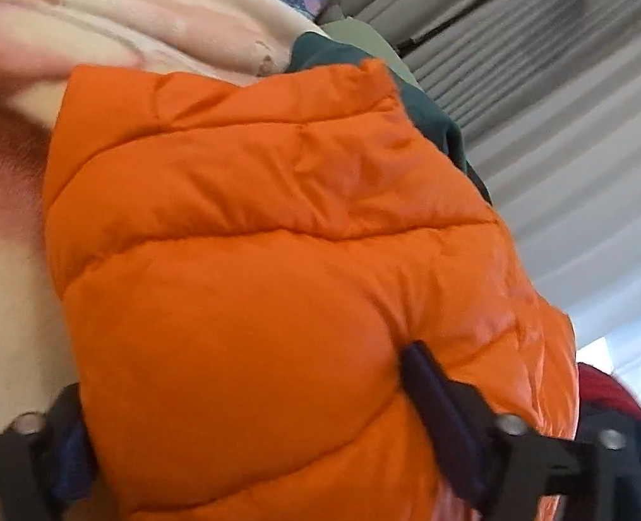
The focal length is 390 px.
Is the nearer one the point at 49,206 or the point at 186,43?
the point at 49,206

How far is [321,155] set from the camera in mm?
112

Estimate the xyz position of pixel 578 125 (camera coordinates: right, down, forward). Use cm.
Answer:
(77.3, -37.5, 91.3)

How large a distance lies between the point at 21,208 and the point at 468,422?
0.143 m

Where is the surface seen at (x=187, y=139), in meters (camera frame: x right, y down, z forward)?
(-0.036, -0.033, 0.100)

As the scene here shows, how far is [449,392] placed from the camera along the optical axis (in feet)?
0.302

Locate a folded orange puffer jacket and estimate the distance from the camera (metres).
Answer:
(269, 296), 0.089 metres

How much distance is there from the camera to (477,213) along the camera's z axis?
0.448ft

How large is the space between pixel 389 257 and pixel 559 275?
108.9cm

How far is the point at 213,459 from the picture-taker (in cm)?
7.4

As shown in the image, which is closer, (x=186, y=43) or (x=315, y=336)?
(x=315, y=336)

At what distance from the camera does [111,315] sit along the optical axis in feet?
0.262

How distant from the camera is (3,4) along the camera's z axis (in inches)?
4.94

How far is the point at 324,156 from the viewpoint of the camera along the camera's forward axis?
11.2 cm

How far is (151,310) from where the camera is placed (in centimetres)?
8.0

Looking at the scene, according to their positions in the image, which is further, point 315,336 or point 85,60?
point 85,60

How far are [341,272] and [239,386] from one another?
4.0cm

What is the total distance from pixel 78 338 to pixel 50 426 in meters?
0.024
